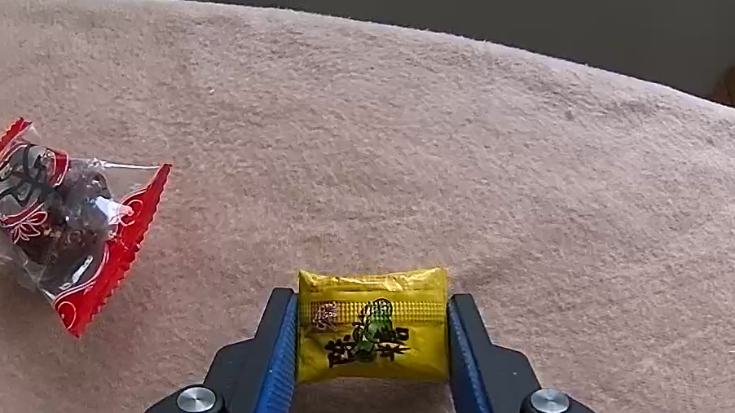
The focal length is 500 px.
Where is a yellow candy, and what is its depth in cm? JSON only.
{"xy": [379, 323], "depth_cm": 11.0}
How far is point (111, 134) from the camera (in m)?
0.170
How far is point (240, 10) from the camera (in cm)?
21.0
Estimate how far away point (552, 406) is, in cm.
7.6
